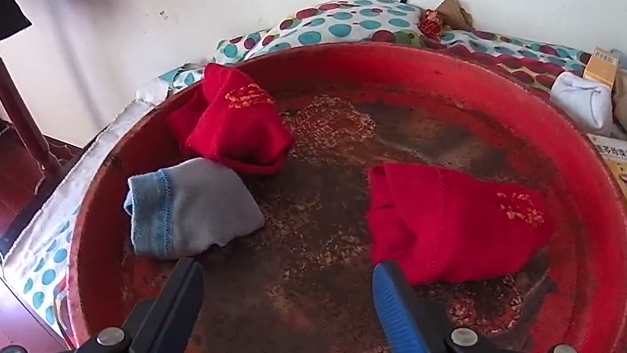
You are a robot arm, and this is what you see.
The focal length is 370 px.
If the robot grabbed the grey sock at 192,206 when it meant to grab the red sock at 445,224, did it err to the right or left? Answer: left
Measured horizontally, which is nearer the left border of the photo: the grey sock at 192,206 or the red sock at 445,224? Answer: the grey sock
